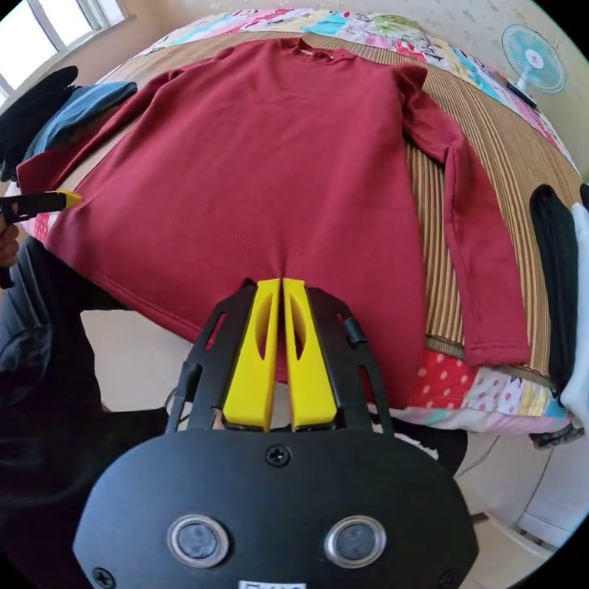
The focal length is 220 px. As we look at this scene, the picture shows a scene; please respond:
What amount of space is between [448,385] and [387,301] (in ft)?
0.34

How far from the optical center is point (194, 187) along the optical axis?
0.19 metres

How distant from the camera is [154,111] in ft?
0.71

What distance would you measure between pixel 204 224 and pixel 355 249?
0.445 ft

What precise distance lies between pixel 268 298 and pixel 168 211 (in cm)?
16.2

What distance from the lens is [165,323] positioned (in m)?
0.17

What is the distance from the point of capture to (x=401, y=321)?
0.15 metres

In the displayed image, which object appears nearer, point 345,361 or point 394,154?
point 345,361

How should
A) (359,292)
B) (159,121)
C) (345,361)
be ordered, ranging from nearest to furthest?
(345,361)
(359,292)
(159,121)

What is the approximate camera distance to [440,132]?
0.674 ft

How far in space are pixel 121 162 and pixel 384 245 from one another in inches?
13.85

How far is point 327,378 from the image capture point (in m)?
0.07

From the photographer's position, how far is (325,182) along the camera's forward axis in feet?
0.62

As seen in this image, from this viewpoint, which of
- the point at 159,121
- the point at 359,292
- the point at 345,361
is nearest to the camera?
the point at 345,361

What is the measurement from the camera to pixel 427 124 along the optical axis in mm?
211

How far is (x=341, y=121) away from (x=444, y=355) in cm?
28.0

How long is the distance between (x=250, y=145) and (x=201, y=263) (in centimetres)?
14.9

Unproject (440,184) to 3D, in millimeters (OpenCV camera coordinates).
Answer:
(169, -123, 198)

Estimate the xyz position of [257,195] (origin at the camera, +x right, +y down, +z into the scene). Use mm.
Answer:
(-34, -93, 189)

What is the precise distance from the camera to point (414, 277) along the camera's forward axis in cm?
16.2

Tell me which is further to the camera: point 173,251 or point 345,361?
point 173,251

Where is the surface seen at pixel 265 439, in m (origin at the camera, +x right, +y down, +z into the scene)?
(-0.007, 0.037, 0.048)
